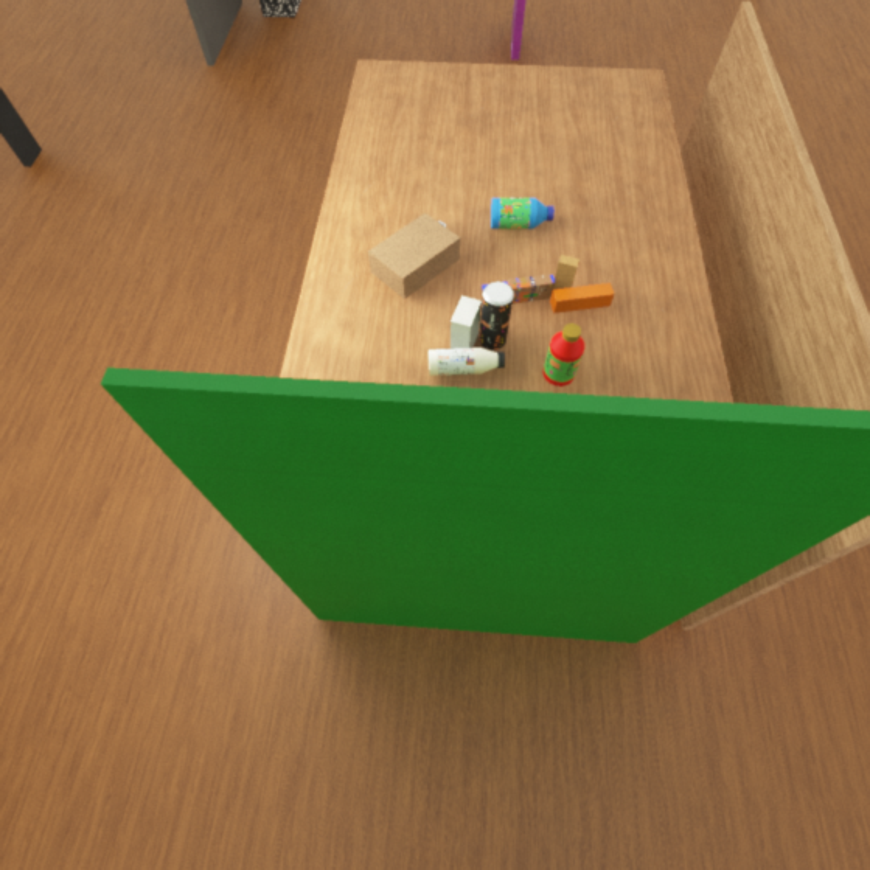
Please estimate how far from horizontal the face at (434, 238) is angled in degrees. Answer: 0
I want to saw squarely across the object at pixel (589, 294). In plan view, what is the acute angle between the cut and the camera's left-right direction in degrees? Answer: 82
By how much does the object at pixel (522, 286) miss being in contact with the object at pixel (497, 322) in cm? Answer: 7.1
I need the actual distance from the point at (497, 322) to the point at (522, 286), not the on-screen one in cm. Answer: 14.2
